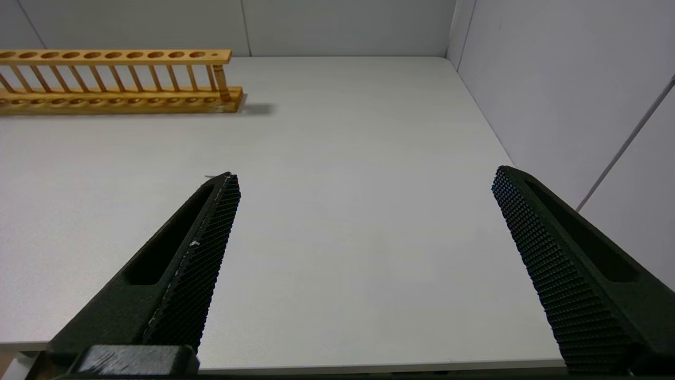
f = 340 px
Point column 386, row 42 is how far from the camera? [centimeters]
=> around 74.7 cm
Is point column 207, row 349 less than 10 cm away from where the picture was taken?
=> no
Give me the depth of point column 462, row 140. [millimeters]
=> around 529 mm
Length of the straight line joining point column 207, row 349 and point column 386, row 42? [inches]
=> around 27.5 in
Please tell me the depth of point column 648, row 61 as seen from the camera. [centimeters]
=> around 29.5 cm
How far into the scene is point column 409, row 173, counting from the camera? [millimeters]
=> around 458 mm
